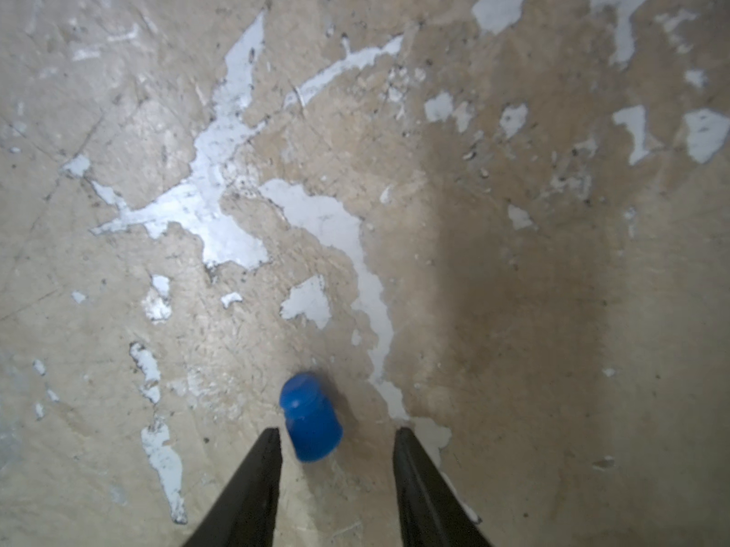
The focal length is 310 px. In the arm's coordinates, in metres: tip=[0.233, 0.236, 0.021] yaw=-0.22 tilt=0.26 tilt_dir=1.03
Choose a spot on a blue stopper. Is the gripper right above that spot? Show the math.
Blue stopper: at (315, 428)
Where the gripper would land: (337, 446)
Offset right in the picture ≈ -0.007 m
Offset up in the picture ≈ 0.007 m
Picture right, in the arm's axes = (cos(yaw), sin(yaw)) = (cos(-0.22), sin(-0.22)) = (0.976, -0.218)
Picture up, in the arm's axes = (-sin(yaw), cos(yaw)) = (0.218, 0.976)
Move = offset right × picture right + offset up × picture up = -0.007 × (0.976, -0.218) + 0.007 × (0.218, 0.976) = (-0.005, 0.008) m
New position = tip + move = (0.233, 0.236) + (-0.005, 0.008) = (0.228, 0.244) m
Length of the move = √((-0.005)² + 0.008²) = 0.009 m
Lined up (within 0.02 m)? 0.009 < 0.02, so yes
